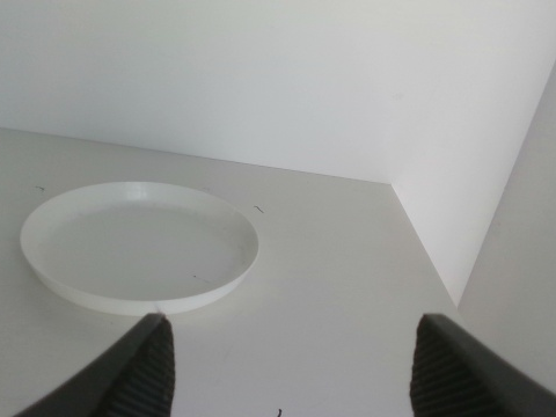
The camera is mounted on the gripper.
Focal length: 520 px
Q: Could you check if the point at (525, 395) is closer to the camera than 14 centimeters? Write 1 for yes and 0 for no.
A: 1
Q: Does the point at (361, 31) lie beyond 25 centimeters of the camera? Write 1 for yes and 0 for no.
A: 1
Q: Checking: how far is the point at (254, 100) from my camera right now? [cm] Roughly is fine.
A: 61
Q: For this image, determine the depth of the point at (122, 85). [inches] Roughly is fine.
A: 24
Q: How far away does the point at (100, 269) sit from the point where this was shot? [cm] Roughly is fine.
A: 41
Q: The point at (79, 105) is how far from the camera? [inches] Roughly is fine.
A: 24
